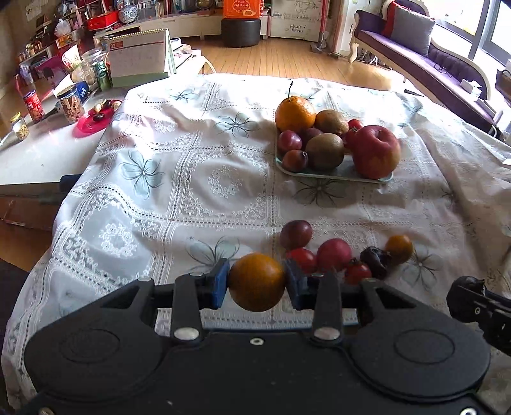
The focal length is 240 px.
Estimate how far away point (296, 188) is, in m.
0.33
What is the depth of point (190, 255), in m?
0.27
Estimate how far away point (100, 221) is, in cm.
22.9
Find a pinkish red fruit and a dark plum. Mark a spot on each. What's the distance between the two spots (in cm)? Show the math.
Pinkish red fruit: pixel (334, 254), depth: about 24.5 cm
Dark plum: pixel (296, 233), depth: about 26.9 cm
Difference across the image: about 4.4 cm
Depth difference = 26.9 - 24.5 = 2.4 cm
Straight-line distance = sqrt(difference across the image^2 + depth difference^2) = sqrt(4.4^2 + 2.4^2) = 5.0 cm
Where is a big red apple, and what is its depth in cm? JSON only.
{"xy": [375, 151], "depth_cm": 28.4}
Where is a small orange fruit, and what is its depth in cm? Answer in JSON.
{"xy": [257, 282], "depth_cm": 12.2}
